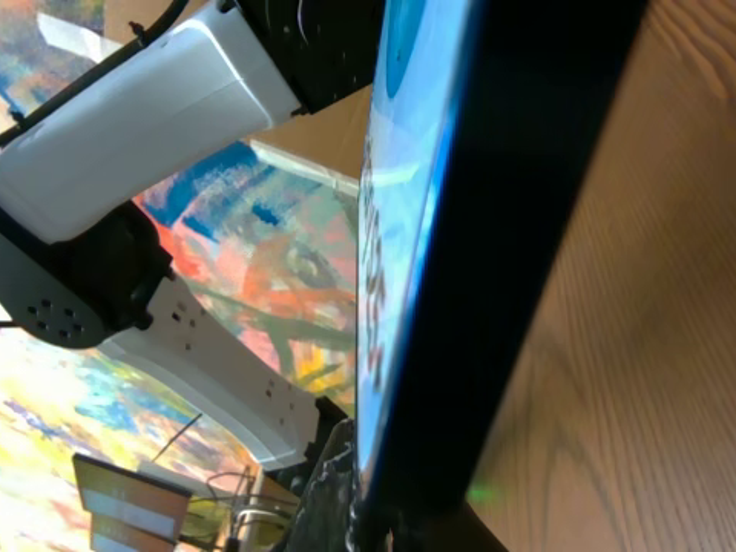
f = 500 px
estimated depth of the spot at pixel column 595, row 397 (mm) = 341
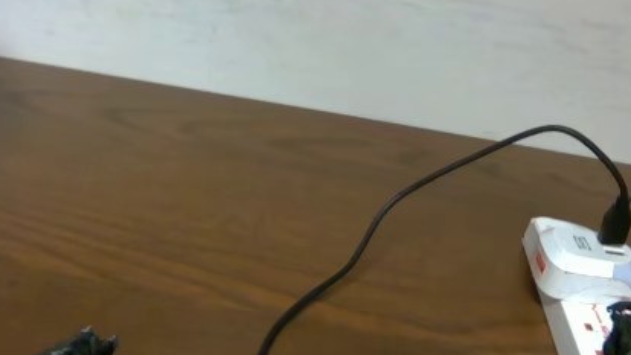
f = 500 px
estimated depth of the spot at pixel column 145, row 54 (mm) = 633
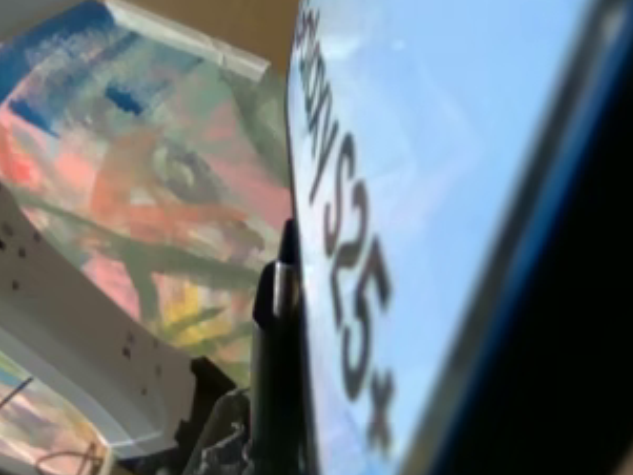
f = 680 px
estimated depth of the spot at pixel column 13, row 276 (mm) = 344
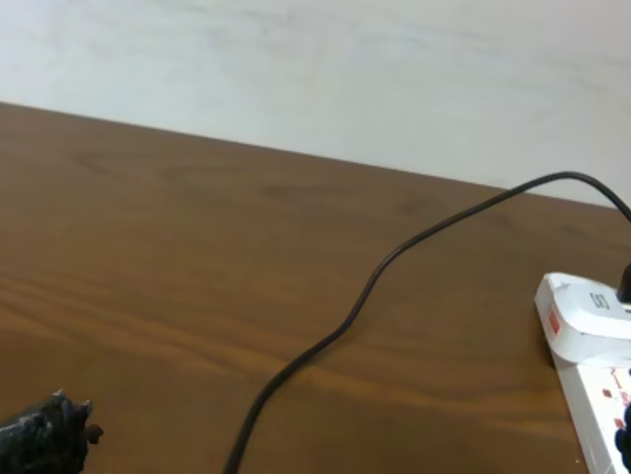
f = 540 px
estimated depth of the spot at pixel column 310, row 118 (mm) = 604
